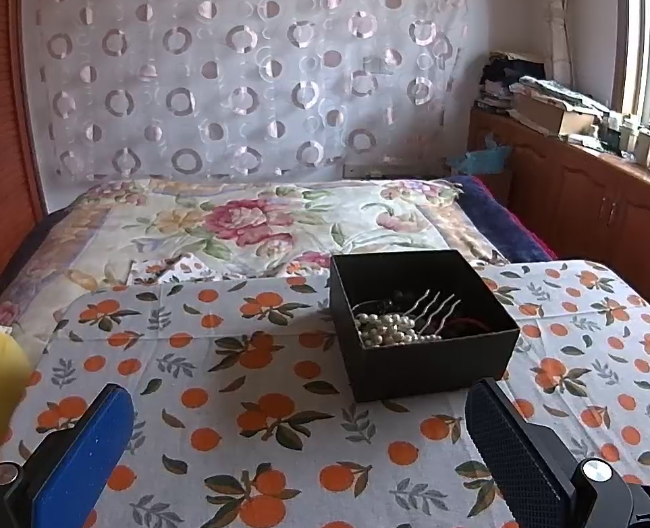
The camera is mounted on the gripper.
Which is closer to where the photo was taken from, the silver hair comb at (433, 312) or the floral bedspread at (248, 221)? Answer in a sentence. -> Of the floral bedspread at (248, 221) and the silver hair comb at (433, 312), the one nearer the lens is the silver hair comb.
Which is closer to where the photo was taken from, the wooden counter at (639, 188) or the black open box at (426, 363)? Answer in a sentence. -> Of the black open box at (426, 363) and the wooden counter at (639, 188), the one nearer the lens is the black open box.
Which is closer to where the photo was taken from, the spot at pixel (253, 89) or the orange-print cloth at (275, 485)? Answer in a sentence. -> Of the orange-print cloth at (275, 485) and the spot at pixel (253, 89), the one nearer the lens is the orange-print cloth at (275, 485).
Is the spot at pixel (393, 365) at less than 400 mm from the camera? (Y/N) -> Y
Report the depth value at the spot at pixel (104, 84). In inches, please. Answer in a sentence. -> From the lens, the spot at pixel (104, 84) is about 68.7 in away.
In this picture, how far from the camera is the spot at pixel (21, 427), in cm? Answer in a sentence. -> Along the camera's viewing axis, the spot at pixel (21, 427) is 24.0 cm out.
